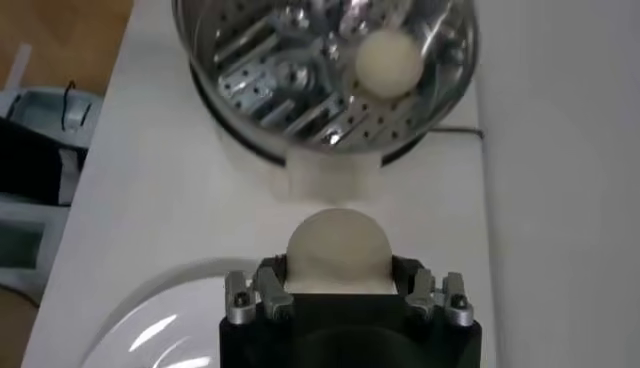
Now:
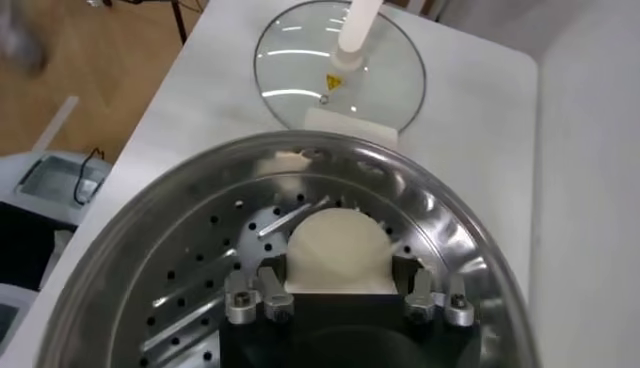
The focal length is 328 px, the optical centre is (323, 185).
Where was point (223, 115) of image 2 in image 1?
out of view
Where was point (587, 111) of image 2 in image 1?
out of view
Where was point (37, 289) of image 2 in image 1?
[59, 204]
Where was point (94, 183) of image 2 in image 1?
[80, 111]
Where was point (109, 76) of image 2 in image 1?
[59, 20]
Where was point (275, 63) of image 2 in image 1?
out of view
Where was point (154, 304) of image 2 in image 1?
[216, 35]
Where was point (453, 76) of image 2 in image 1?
out of view
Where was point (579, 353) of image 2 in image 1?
[511, 86]
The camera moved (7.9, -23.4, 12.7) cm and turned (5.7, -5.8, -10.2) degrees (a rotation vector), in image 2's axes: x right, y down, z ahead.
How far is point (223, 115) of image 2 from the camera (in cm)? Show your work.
Same point in image 1: out of view, so can't triangulate
Estimated depth ≈ 48.5 cm
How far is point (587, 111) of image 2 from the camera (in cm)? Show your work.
Same point in image 1: out of view, so can't triangulate
Estimated depth ≈ 45.1 cm
